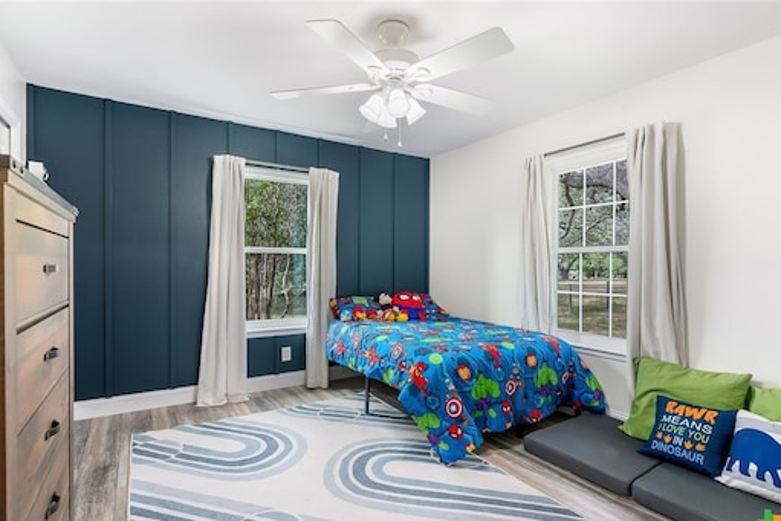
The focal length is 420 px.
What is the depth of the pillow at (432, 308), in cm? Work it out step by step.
Opposite edges: (419, 293), (446, 319)
Physical size ≈ 40.3 cm
Apparent size = √((446 − 419)² + (319 − 293)²) = 37 px
Depth = focal length × physical size ÷ apparent size = 420 × 40.3 ÷ 37 = 457.5 cm
